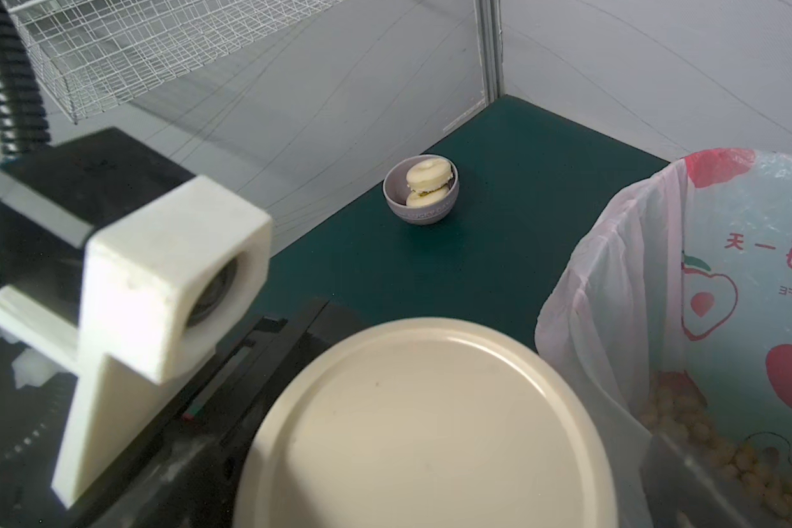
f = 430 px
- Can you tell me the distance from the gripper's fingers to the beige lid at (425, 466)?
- Approximately 5 millimeters
